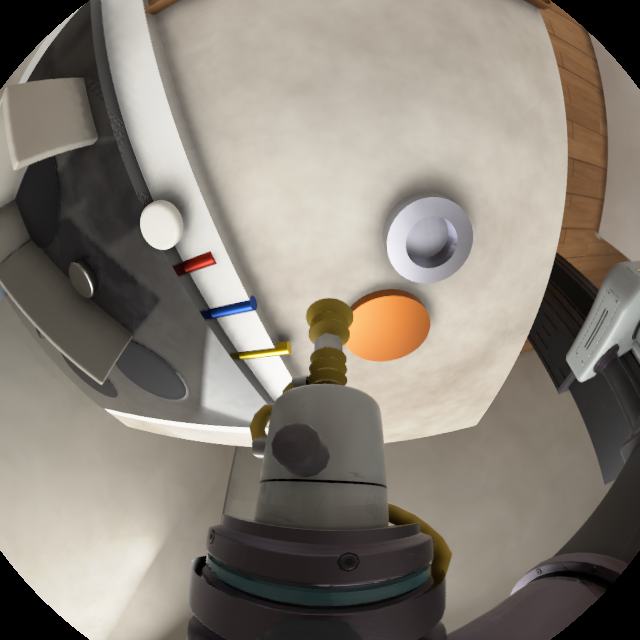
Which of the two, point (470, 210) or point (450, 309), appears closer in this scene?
point (470, 210)

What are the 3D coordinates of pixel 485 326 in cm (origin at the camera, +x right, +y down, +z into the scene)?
(21.5, 0.8, 25.7)

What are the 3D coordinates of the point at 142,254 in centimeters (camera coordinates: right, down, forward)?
(-16.7, -6.2, 17.4)

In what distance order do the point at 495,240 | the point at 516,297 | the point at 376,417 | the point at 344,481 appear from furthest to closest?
the point at 516,297, the point at 495,240, the point at 376,417, the point at 344,481

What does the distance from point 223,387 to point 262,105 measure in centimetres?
33.1

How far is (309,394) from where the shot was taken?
0.224 ft

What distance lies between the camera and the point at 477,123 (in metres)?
0.115

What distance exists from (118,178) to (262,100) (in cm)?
13.5

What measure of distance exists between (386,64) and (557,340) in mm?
770

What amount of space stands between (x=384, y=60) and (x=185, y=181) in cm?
18.4

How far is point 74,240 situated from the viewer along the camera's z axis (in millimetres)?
156

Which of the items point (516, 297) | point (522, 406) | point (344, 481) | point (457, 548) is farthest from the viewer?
point (522, 406)

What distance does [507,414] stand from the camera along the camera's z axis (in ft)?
4.346

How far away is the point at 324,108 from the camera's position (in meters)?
0.127

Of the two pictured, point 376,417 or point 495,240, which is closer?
point 376,417

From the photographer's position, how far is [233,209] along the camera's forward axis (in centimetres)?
18.4

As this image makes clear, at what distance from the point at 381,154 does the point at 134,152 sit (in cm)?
21.0

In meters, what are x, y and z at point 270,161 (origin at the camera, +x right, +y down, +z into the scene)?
(-0.039, -0.126, 0.157)

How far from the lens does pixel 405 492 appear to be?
119.5cm

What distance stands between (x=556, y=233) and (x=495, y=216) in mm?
103

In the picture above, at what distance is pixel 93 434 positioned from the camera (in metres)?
0.596

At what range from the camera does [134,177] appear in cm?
13.0
